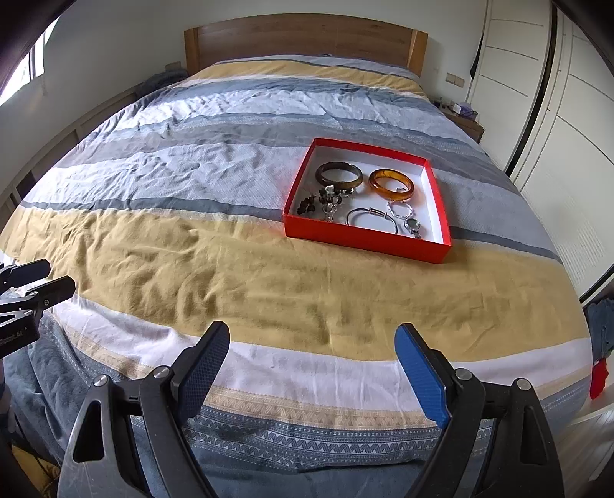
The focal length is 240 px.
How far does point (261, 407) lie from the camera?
0.154 m

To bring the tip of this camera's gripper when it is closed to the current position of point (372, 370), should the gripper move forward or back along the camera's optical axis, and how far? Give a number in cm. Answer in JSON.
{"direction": "forward", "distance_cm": 6.1}

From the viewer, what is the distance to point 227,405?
6.05 inches

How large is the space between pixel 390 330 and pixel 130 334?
0.274 metres

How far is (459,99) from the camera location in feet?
4.464

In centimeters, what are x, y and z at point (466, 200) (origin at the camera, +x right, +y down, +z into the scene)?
(28.1, -11.0, 35.4)

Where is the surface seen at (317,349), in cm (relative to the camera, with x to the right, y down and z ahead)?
(0.4, 8.0, 20.5)

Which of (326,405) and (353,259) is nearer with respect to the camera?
(326,405)

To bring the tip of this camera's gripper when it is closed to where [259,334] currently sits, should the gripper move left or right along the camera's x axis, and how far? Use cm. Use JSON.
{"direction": "left", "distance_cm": 5.1}

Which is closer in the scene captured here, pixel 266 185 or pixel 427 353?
pixel 427 353

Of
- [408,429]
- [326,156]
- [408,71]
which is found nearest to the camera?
[408,429]

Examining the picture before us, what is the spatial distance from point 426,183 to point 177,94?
4.416ft

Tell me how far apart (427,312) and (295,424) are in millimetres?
169

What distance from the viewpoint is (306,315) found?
224 mm

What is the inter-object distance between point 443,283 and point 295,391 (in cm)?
20.1

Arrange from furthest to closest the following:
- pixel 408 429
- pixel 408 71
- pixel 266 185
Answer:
1. pixel 408 71
2. pixel 266 185
3. pixel 408 429

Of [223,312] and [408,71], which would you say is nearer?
[223,312]

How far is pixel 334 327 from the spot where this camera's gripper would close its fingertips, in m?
0.095

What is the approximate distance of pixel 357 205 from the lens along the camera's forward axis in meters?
0.326

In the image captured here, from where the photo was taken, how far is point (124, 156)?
16.99 inches

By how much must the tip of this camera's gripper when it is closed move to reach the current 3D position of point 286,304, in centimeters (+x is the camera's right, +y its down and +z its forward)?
(-2.7, 0.6, 10.0)

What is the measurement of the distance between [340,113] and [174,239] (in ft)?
1.917

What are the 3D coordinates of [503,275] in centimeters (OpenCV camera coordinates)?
(27.2, 2.0, 25.6)

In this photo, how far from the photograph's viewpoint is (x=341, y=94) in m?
0.777

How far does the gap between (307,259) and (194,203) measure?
0.197 metres

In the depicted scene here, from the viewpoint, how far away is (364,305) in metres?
0.231

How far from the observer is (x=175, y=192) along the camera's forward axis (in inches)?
12.92
